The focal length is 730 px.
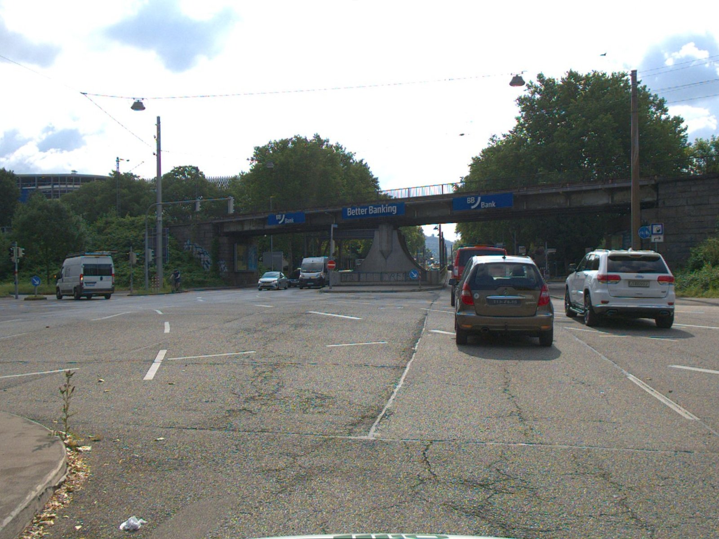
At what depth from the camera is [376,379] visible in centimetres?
1015

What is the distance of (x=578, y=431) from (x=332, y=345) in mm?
7283

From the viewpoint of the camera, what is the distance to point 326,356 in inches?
492

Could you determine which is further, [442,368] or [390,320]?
[390,320]

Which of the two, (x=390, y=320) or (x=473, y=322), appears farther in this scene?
(x=390, y=320)

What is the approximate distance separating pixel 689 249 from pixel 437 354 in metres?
31.6

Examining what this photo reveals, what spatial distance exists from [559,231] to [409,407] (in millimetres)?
72868

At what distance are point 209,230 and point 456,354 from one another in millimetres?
64491

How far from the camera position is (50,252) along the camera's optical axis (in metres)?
69.2

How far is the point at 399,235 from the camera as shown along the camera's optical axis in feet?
211

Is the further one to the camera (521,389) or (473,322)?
(473,322)

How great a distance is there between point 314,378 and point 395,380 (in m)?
1.15

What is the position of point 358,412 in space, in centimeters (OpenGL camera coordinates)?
(-1, -153, -816)

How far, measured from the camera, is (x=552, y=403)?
28.1ft

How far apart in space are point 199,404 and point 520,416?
371 centimetres

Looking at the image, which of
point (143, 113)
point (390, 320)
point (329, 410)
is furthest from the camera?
point (143, 113)

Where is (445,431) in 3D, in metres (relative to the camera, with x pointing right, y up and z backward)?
(0.86, -1.55, -7.27)

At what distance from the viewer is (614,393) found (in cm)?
928

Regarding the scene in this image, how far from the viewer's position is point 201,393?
9242 millimetres

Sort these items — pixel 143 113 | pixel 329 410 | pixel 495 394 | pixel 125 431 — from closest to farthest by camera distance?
1. pixel 125 431
2. pixel 329 410
3. pixel 495 394
4. pixel 143 113

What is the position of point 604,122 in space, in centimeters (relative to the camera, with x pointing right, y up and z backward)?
(2614, 1497, -7776)

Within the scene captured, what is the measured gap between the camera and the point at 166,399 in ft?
28.9

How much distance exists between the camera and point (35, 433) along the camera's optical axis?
653 cm
